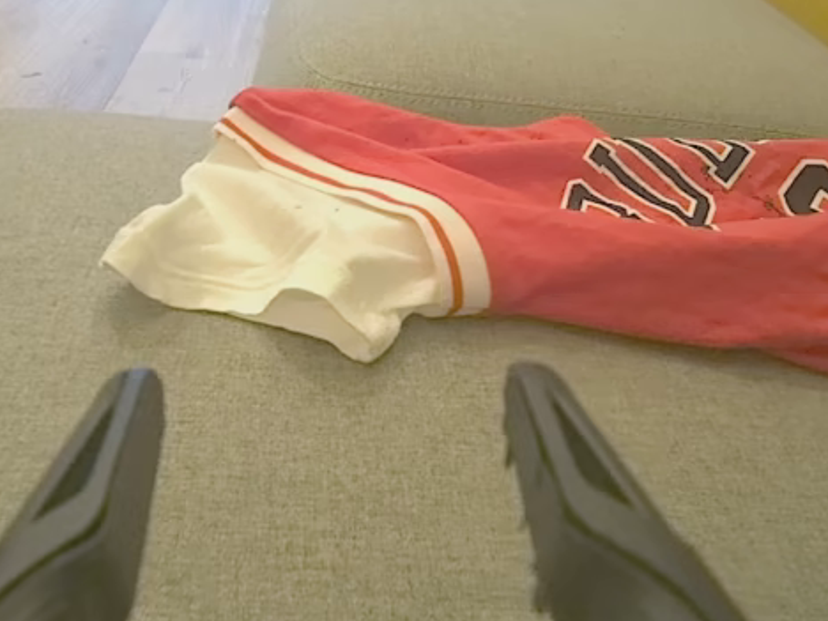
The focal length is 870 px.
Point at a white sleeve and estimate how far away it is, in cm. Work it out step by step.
Pixel: (268, 250)
Edges: (163, 205), (407, 313)
Size in the image = √((407 - 163)² + (313 - 205)²) = 267 px
Physical size ≈ 10.0 cm
Depth = focal length · physical size / size in the image = 870 · 10.0 / 267 = 32.6 cm
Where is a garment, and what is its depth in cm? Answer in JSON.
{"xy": [818, 250], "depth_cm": 31.0}
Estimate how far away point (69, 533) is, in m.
0.08
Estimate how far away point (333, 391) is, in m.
0.28
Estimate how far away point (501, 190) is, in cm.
35.9
